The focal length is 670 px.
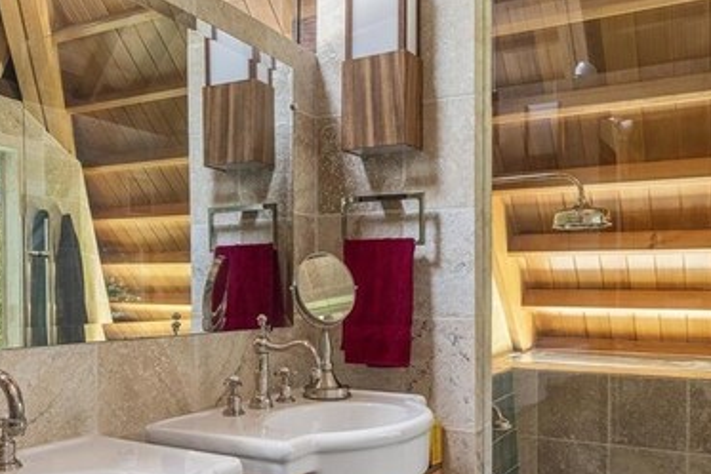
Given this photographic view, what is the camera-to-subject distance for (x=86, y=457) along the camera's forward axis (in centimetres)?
112

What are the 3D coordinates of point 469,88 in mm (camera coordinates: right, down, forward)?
(323, -419, 1983)

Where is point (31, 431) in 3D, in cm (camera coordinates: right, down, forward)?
(-61, 36, 120)

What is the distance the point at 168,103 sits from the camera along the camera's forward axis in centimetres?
168

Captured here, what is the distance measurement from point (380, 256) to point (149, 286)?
0.74 meters

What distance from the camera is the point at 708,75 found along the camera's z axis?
2336mm

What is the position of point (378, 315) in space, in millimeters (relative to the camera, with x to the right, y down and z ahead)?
(67, 236, 2009)

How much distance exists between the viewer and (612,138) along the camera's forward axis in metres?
2.47

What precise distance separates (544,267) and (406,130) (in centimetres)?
86

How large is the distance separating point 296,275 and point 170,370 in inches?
20.6

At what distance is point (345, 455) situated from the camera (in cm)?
131

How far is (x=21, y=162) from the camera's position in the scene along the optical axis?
1290mm

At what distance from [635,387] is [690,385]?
19cm

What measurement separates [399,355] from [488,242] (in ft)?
1.44

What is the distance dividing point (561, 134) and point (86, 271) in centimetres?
173

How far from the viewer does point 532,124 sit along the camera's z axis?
239cm

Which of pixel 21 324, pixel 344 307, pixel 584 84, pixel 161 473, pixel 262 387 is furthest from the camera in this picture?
pixel 584 84

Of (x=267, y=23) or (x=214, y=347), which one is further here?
(x=267, y=23)

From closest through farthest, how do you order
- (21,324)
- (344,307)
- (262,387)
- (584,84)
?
(21,324) → (262,387) → (344,307) → (584,84)

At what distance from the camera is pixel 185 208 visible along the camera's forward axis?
5.49 ft

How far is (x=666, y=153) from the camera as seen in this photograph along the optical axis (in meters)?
2.43

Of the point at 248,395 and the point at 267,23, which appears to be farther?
the point at 267,23
